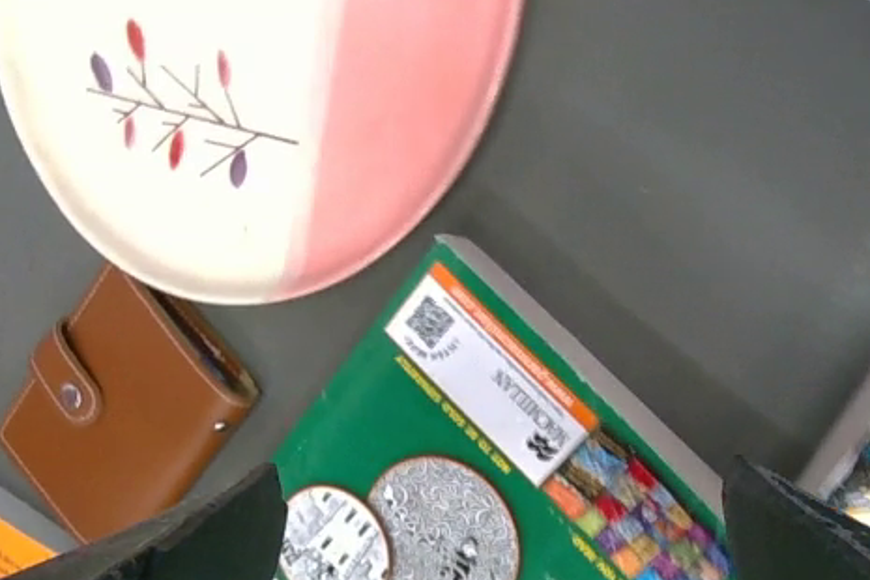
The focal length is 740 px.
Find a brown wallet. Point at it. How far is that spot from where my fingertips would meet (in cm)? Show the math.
Where the fingertips would meet: pixel (505, 478), depth ≈ 14.9 cm
Brown wallet: pixel (122, 410), depth ≈ 27.6 cm
Forward = object depth - fingertip depth = 27.6 - 14.9 = 12.7 cm
Right of the fingertips ≈ -14.9 cm
Down from the fingertips ≈ -0.8 cm
Straight-line distance = sqrt(forward^2 + right^2 + down^2) = sqrt(12.7^2 + (-14.9)^2 + (-0.8)^2) = 19.6 cm
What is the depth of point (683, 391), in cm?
22.4
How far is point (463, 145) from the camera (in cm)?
22.4
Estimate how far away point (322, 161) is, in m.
0.242
